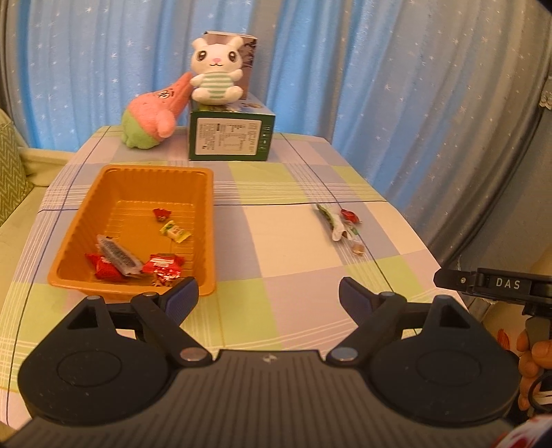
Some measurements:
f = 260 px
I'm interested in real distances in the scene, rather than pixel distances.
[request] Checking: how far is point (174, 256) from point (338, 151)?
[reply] 0.883 m.
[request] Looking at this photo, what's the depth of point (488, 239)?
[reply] 0.954 m.
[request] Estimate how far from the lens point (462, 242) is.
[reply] 1.187 m.
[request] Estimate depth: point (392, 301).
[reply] 0.089 m.
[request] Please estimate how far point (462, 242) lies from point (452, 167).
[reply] 0.498 m.
